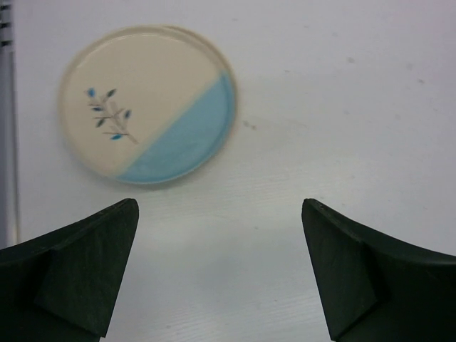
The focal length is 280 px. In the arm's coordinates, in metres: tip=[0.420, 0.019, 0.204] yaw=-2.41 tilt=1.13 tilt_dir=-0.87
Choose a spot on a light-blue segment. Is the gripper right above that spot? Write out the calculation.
Light-blue segment: at (198, 133)
Spot straight below the gripper: (216, 226)
Gap right in the image ≈ -0.025 m
Gap up in the image ≈ 0.118 m
Image right, in the arm's axes = (cos(yaw), sin(yaw)) = (cos(-2.41), sin(-2.41)) = (-0.744, -0.668)
Image up, in the arm's axes = (-sin(yaw), cos(yaw)) = (0.668, -0.744)
Move = gap right × image right + gap up × image up = -0.025 × (-0.744, -0.668) + 0.118 × (0.668, -0.744) = (0.097, -0.071) m
Goal = tip + move = (0.420, 0.019) + (0.097, -0.071) = (0.517, -0.052) m
Length of the move = √(0.097² + (-0.071)²) = 0.120 m
Lined up (within 0.02 m)? 0.120 ≥ 0.02, so no
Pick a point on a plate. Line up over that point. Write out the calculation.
Plate: at (147, 106)
Spot straight below the gripper: (216, 226)
Gap right in the image ≈ -0.092 m
Gap up in the image ≈ 0.155 m
Image right, in the arm's axes = (cos(yaw), sin(yaw)) = (cos(-2.41), sin(-2.41)) = (-0.744, -0.668)
Image up, in the arm's axes = (-sin(yaw), cos(yaw)) = (0.668, -0.744)
Move = gap right × image right + gap up × image up = -0.092 × (-0.744, -0.668) + 0.155 × (0.668, -0.744) = (0.172, -0.054) m
Goal = tip + move = (0.420, 0.019) + (0.172, -0.054) = (0.592, -0.035) m
Length of the move = √(0.172² + (-0.054)²) = 0.180 m
Lined up before the move (within 0.02 m)? 0.180 ≥ 0.02, so no
